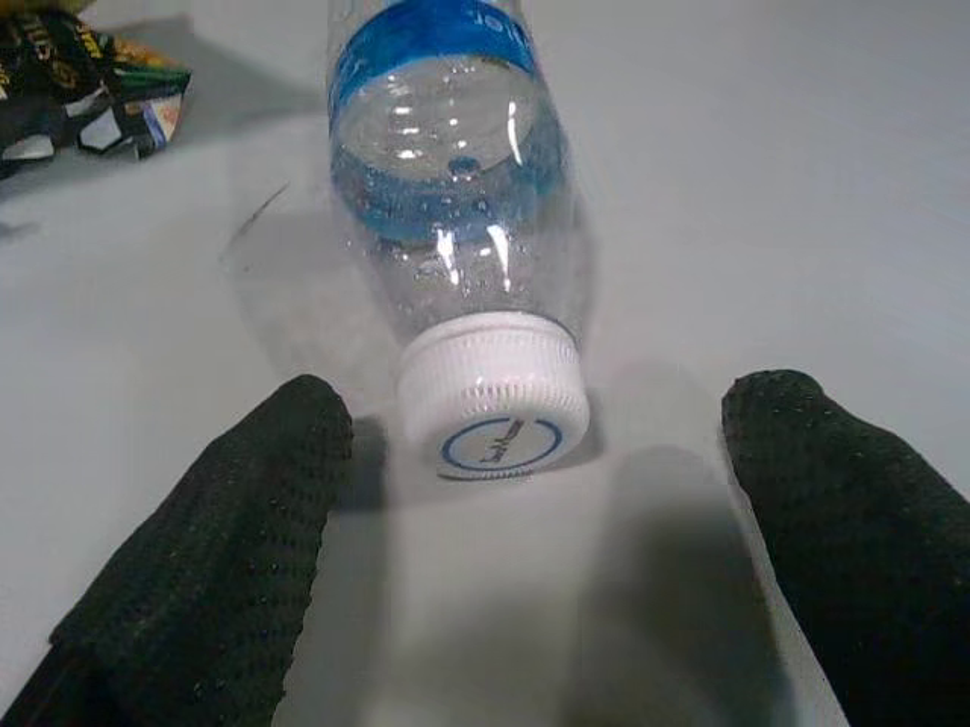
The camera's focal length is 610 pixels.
- Where is the bottle located with respect to the camera? Answer as x, y, z in centimetres, with axes x right, y up, z backward.
= (-0.8, 4.0, -11.8)
